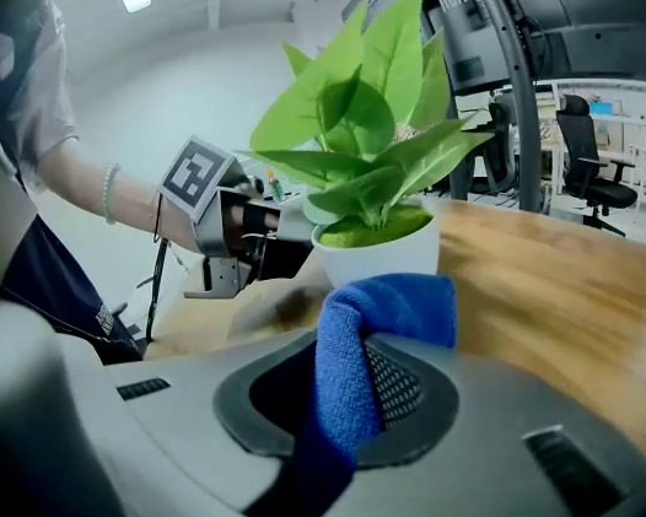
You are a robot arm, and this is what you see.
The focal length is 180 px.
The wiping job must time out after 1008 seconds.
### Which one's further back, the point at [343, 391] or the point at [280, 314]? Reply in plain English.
The point at [280, 314] is further away.

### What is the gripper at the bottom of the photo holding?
A blue cloth

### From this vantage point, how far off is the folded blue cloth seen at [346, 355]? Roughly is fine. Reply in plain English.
Roughly 3 in from the viewpoint.

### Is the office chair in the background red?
No, the office chair is black.

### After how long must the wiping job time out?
It must time out after 1008 seconds.

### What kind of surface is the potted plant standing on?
It is standing on a wooden tabletop.

